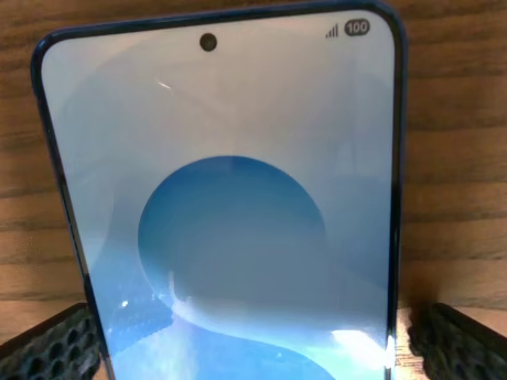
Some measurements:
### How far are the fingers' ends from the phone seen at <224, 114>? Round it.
It measures 6 cm.

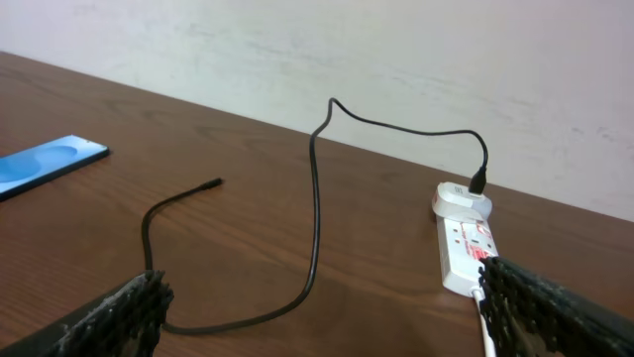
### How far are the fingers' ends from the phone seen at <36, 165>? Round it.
It measures 45 cm.

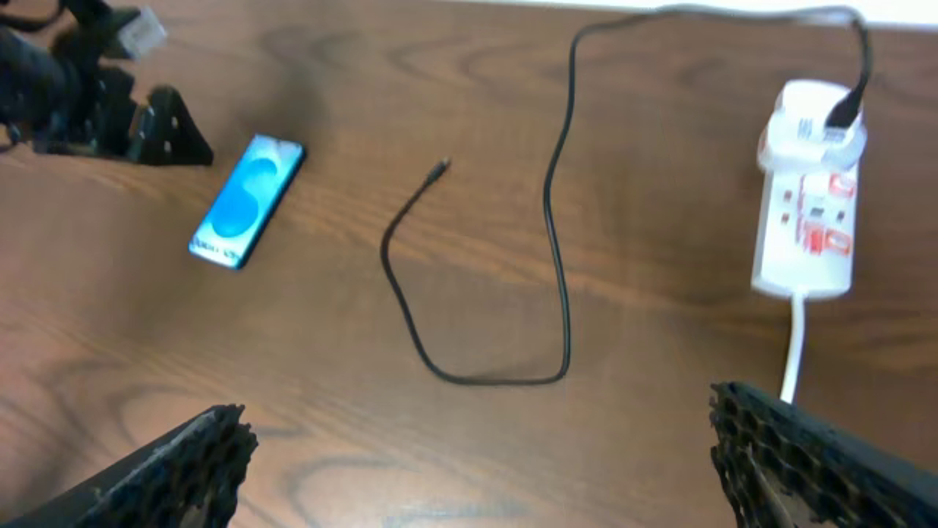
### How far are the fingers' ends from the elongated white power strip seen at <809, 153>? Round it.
It measures 41 cm.

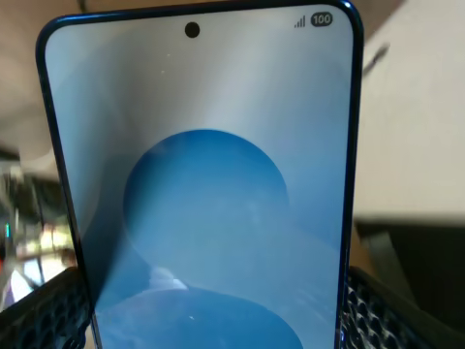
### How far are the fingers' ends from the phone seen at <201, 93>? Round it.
It measures 6 cm.

